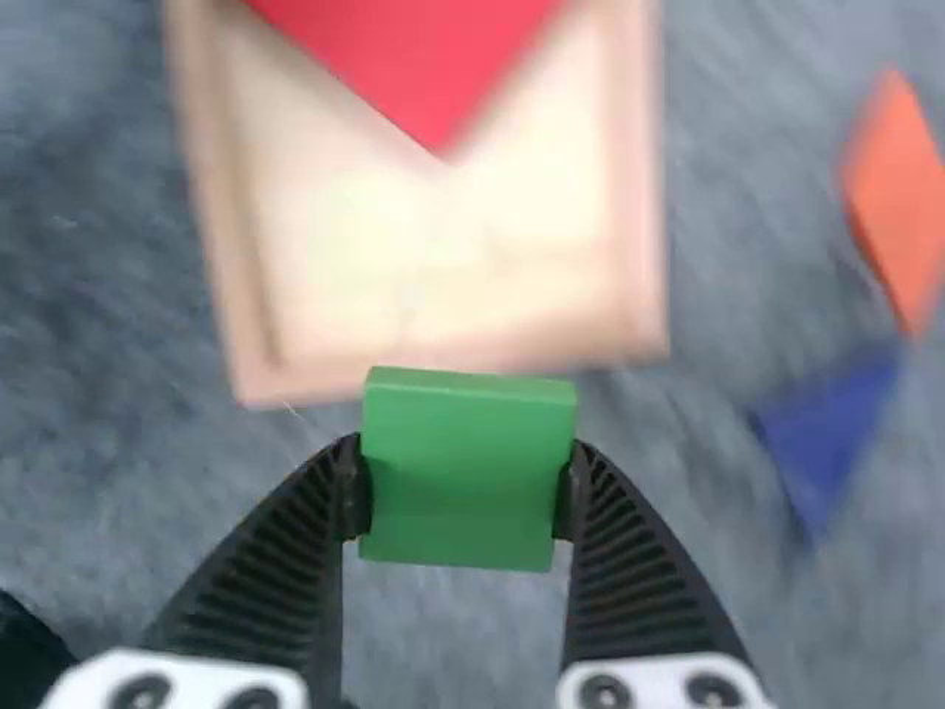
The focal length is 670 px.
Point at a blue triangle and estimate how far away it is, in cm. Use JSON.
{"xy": [815, 429], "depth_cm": 20.4}
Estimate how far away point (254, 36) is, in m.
0.18
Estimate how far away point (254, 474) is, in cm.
20.3
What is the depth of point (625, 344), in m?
0.20
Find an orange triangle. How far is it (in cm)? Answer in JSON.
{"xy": [894, 173], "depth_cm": 18.8}
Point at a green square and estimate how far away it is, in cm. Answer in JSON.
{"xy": [467, 451], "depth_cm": 12.1}
